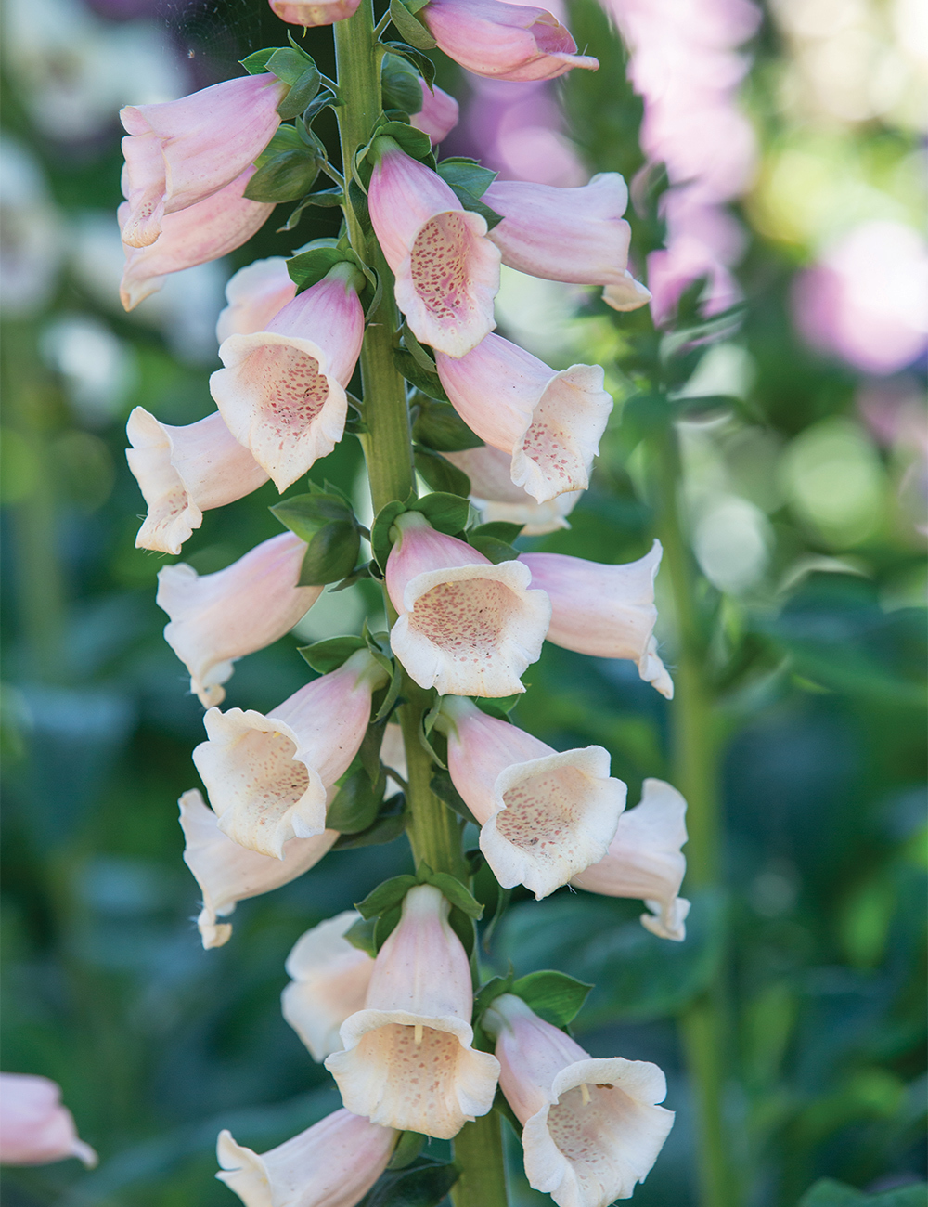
In reality, the flower tube @ (418, 1030) is 32 millimetres wide.
